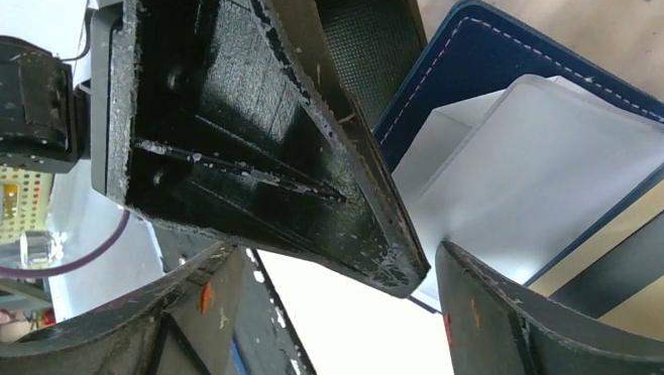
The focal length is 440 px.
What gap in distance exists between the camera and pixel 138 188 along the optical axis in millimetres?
108

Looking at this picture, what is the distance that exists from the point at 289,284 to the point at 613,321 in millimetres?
175

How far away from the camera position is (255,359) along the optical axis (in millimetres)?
290

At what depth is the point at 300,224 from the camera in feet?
0.378

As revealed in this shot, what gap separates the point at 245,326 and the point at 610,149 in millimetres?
252

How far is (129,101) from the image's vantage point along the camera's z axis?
89 mm

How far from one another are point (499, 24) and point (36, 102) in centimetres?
32.8

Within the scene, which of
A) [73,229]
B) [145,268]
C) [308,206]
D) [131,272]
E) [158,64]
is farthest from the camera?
[73,229]

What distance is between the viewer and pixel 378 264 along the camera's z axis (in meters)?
0.115

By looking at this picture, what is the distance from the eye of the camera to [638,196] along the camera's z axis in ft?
0.393

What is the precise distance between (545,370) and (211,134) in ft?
0.278

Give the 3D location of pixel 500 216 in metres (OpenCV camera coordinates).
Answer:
(0.051, 0.009, 0.129)

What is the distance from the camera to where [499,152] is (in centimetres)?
11.7

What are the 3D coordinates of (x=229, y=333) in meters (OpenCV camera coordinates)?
(-0.033, 0.047, 0.141)

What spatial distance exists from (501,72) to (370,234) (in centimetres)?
5.2

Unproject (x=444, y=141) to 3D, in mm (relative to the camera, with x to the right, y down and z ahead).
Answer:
(32, -13, 121)

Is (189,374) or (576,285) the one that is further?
(576,285)

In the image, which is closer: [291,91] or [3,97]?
[291,91]

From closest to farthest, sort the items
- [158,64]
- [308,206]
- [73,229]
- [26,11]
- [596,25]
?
[158,64]
[308,206]
[596,25]
[26,11]
[73,229]

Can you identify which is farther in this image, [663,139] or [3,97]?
[3,97]

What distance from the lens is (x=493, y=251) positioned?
5.42 inches

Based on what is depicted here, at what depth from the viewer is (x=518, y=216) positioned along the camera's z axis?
128mm

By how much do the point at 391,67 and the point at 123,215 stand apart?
0.384 metres
